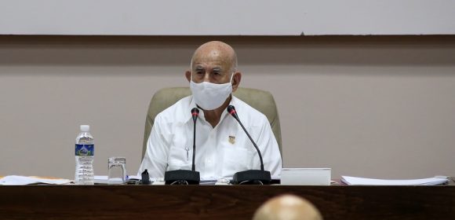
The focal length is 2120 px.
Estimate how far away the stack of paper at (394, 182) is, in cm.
774.1
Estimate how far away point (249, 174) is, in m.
7.681
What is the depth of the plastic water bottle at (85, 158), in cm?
796.4
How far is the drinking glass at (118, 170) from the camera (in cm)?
789.8
